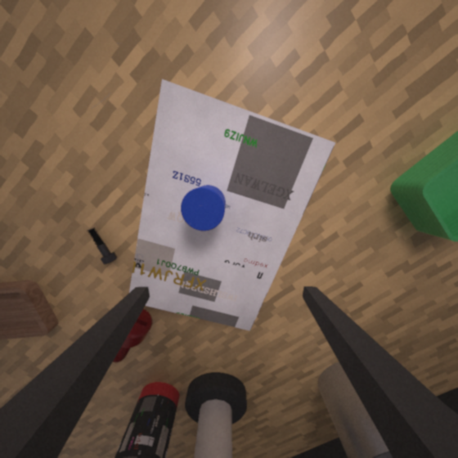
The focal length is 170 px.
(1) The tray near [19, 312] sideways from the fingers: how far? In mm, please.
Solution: Just about 257 millimeters left.
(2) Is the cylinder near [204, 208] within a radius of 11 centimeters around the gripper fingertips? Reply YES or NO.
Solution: YES
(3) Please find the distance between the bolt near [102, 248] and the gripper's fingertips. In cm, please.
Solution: 15.5 centimeters, roughly.
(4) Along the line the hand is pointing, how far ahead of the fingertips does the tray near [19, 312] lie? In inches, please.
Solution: I'd say 3.6 inches.
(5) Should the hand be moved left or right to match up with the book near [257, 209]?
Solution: For the book near [257, 209], it's right.
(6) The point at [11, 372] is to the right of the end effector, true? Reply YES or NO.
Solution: NO
